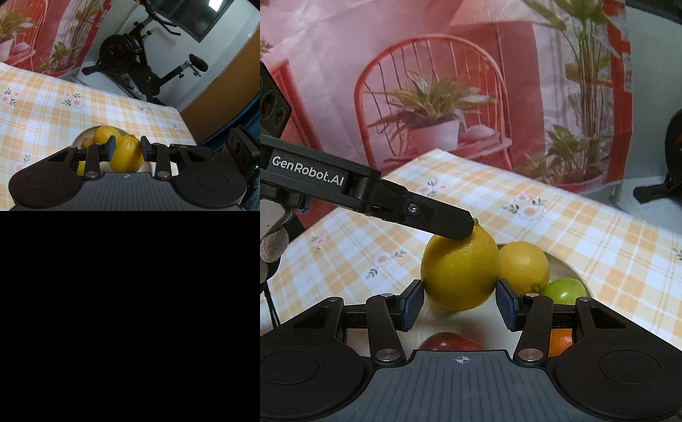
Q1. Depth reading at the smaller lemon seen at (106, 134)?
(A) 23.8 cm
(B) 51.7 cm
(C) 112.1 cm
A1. A

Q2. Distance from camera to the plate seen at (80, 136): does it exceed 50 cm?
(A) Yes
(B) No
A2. B

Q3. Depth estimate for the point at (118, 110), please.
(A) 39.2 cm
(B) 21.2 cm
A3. A

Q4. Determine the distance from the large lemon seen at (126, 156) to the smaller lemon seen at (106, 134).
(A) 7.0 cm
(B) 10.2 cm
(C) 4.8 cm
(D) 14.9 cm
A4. B

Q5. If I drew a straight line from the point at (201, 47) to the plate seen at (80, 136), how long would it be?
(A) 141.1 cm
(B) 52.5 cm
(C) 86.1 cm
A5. A

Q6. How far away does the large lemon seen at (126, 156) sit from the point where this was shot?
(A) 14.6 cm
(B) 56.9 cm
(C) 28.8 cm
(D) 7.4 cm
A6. A

